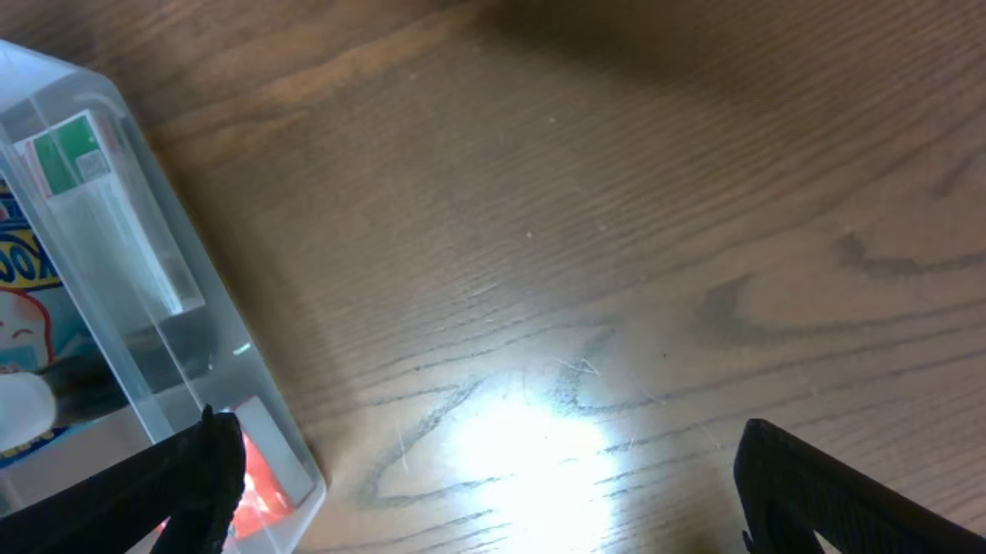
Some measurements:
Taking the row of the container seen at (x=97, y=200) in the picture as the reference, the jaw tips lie below it.
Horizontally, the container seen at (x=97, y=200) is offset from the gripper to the left.
